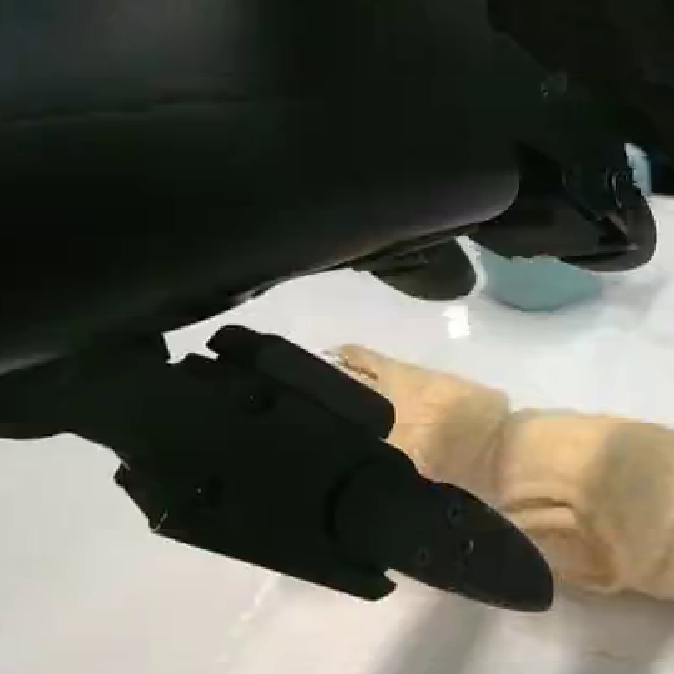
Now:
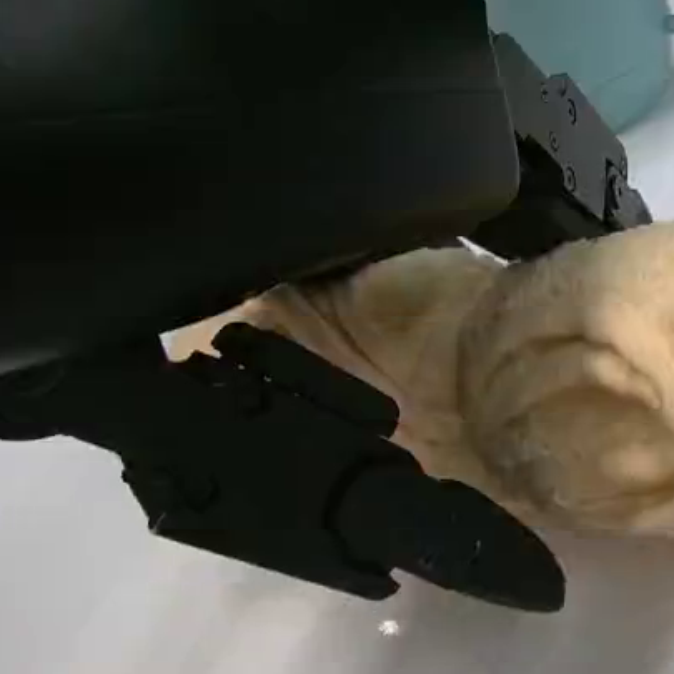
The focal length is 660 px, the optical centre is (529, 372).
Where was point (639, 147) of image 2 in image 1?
[564, 325]
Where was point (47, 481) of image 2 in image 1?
[4, 482]
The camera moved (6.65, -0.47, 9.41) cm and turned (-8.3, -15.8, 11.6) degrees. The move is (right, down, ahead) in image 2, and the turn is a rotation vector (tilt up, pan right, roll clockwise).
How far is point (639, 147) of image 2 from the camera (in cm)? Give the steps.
Same point in image 1: (564, 325)
Lens distortion: small
With the camera's turn undone = (564, 325) rotated by (8.3, 15.8, -11.6) degrees = (735, 196)
Shift in x = 735 - 639 = 96 px
Pixels from centre = 735 - 529 = 206 px
Depth = (focal length × move right - pixels from centre × move ahead) / shift = (660 × 6.65 - 206 × 9.41) / 96 = (4389 - 1938.46) / 96 = 2450.54 / 96 = 25.5 cm
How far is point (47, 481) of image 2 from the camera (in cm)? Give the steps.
Same point in image 1: (4, 482)
Lens distortion: too large to triangulate
Depth by eye ≈ 29.6 cm
